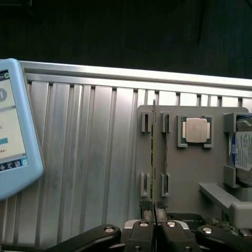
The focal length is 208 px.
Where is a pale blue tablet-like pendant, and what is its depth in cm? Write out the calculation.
Pixel: (1, 131)
Opposite edges: (9, 58), (9, 196)
Span in the image = 196 - 58 = 138 px
Actual span ≈ 22.7 cm
Depth = focal length · actual span / span in the image = 208 · 22.7 / 138 = 34.2 cm
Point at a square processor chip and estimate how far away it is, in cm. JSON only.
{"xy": [196, 130], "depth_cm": 36.6}
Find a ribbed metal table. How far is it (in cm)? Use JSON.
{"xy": [80, 157], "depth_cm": 38.0}
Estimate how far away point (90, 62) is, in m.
1.22
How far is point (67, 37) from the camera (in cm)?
122.3
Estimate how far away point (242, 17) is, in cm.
127.2
